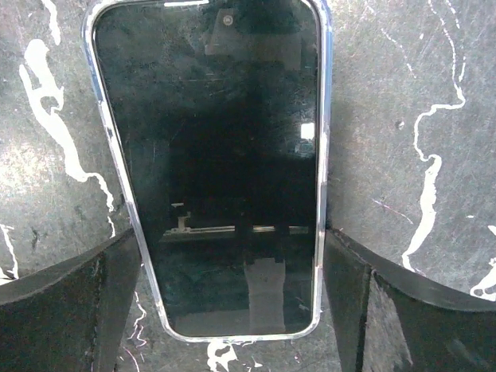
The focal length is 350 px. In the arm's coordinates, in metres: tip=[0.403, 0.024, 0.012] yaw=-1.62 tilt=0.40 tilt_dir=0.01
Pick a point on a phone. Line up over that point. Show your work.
Phone: at (211, 68)
Where the gripper would land: (230, 235)
Error right in the picture ≈ -0.004 m
Error up in the picture ≈ 0.070 m
Picture right, in the arm's axes = (cos(yaw), sin(yaw)) = (cos(-1.62), sin(-1.62)) = (-0.049, -0.999)
Picture up, in the arm's axes = (-sin(yaw), cos(yaw)) = (0.999, -0.049)
Move = error right · picture right + error up · picture up = -0.004 · (-0.049, -0.999) + 0.070 · (0.999, -0.049) = (0.070, 0.001) m
Target = tip + move = (0.403, 0.024) + (0.070, 0.001) = (0.473, 0.025) m
Distance to move = √(0.070² + 0.001²) = 0.070 m
Lined up before the move (within 0.02 m)? 0.070 ≥ 0.02, so no
